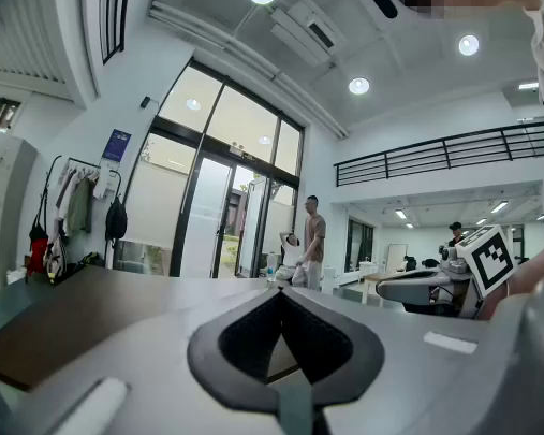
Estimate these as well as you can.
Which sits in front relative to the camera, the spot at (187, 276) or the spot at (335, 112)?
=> The spot at (187, 276).
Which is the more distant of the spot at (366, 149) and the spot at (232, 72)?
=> The spot at (366, 149).
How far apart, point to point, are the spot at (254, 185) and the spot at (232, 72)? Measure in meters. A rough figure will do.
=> 2.7m.
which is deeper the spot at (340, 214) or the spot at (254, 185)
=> The spot at (340, 214).
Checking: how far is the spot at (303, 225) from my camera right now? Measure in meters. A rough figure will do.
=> 3.8m.
